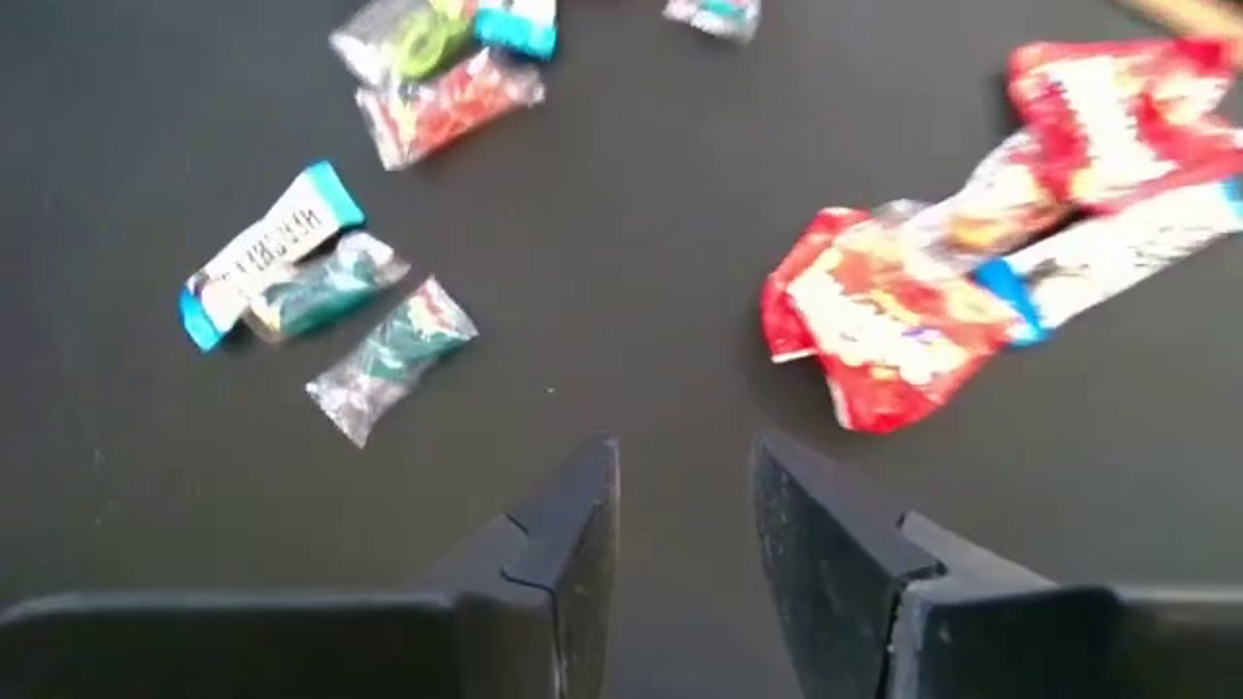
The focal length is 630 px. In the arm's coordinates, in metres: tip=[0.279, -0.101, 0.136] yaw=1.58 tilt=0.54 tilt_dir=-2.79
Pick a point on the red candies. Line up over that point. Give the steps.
Red candies: pixel (913, 319)
Where the gripper would land: (730, 446)
Gap right in the picture ≈ 0.067 m
Gap up in the picture ≈ 0.046 m
Picture right, in the arm's axes = (cos(yaw), sin(yaw)) = (cos(1.58), sin(1.58)) = (-0.009, 1.000)
Picture up, in the arm's axes = (-sin(yaw), cos(yaw)) = (-1.000, -0.009)
Move = gap right × picture right + gap up × picture up = 0.067 × (-0.009, 1.000) + 0.046 × (-1.000, -0.009) = (-0.047, 0.067) m
New position = tip + move = (0.279, -0.101) + (-0.047, 0.067) = (0.232, -0.034) m
Distance to move = √((-0.047)² + 0.067²) = 0.082 m
Already lined up (within 0.02 m)? 0.082 ≥ 0.02, so no
